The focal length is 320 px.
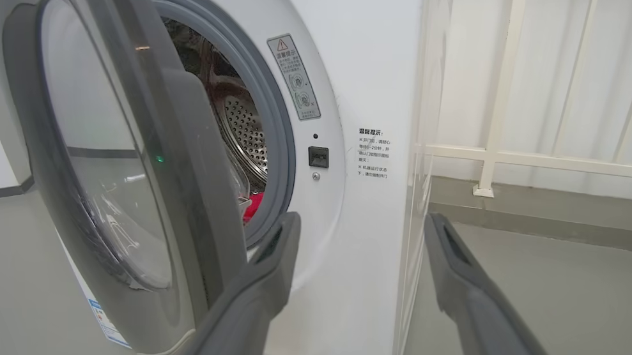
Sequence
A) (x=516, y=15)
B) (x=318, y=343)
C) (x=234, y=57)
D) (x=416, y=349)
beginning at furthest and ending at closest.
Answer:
1. (x=516, y=15)
2. (x=416, y=349)
3. (x=318, y=343)
4. (x=234, y=57)

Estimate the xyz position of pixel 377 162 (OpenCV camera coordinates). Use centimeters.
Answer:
(5.9, -1.4, 29.7)

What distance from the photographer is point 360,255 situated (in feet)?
1.125

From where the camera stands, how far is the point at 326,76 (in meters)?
0.306

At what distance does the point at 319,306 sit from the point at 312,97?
0.258 metres

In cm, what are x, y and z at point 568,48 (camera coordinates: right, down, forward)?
(88.8, -46.2, 101.9)

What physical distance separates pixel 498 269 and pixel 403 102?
0.816 meters

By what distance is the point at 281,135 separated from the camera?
1.149 ft

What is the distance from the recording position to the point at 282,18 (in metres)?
0.307

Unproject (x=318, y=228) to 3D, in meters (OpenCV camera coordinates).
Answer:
(0.003, 0.062, 0.375)

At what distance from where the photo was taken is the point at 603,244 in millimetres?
913

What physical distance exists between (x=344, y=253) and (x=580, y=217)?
107.7 centimetres

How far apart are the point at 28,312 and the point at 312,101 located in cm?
97.1

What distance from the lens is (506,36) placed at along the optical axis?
100.5 cm

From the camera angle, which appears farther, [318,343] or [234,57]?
[318,343]

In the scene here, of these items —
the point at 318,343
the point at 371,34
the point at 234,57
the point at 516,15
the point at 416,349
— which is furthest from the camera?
the point at 516,15

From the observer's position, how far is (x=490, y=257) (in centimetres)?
91.2

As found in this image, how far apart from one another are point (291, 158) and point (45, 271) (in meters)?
1.052

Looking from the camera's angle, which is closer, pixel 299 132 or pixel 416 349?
pixel 299 132

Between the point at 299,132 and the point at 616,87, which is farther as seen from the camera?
the point at 616,87

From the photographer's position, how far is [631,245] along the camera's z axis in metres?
0.876

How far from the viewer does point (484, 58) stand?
1124 millimetres

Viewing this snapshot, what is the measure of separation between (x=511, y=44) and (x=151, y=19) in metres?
1.129
